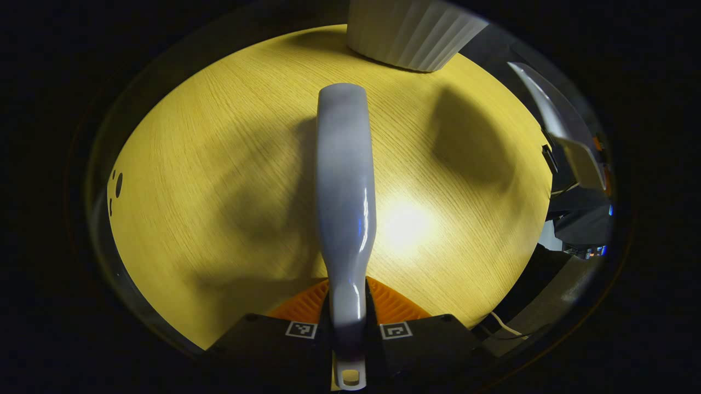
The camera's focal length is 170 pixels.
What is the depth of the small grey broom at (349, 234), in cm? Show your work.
True span ≈ 3.2 cm
Edge pixels: (319, 236), (375, 234)
Apparent span = √((375 - 319)² + (236 - 234)²) = 56 px
Depth = focal length · true span / apparent span = 170 · 3.2 / 56 = 9.7 cm
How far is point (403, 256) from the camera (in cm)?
14.0
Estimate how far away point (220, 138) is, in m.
0.129
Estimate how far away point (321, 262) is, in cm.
13.2
